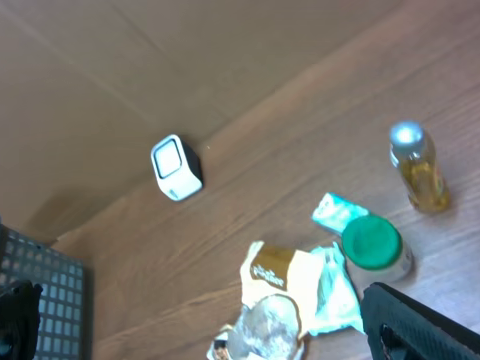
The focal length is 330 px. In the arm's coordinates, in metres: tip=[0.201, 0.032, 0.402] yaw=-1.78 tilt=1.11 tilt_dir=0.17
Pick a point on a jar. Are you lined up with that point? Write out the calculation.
Jar: at (376, 249)
Where the gripper would land, going straight down: (420, 357)
Gap right in the image ≈ -0.004 m
Gap up in the image ≈ 0.111 m
Image right, in the arm's axes = (cos(yaw), sin(yaw)) = (cos(-1.78), sin(-1.78)) = (-0.208, -0.978)
Image up, in the arm's axes = (-sin(yaw), cos(yaw)) = (0.978, -0.208)
Move = gap right * image right + gap up * image up = -0.004 * (-0.208, -0.978) + 0.111 * (0.978, -0.208) = (0.109, -0.019) m
Goal = tip + move = (0.201, 0.032) + (0.109, -0.019) = (0.310, 0.013) m
Distance to move = sqrt(0.109^2 + (-0.019)^2) = 0.111 m
Lined up (within 0.02 m)? 0.111 >= 0.02, so no
